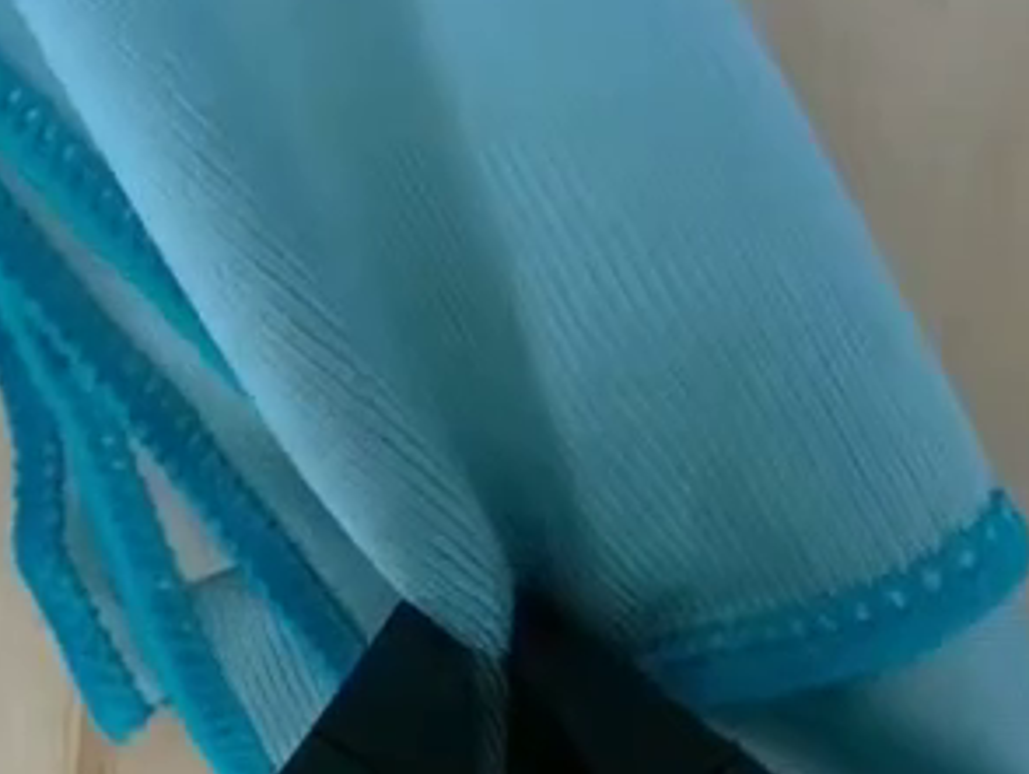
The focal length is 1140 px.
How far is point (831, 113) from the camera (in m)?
0.086
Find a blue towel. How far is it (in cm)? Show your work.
Pixel: (393, 232)
Edges: (16, 519), (813, 140)
Apparent size = sqrt((813 - 16)^2 + (519 - 140)^2) = 883 px
Physical size ≈ 8.1 cm
Depth = focal length * physical size / apparent size = 1140 * 8.1 / 883 = 10.5 cm
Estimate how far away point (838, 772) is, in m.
0.097
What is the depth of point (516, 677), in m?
0.084
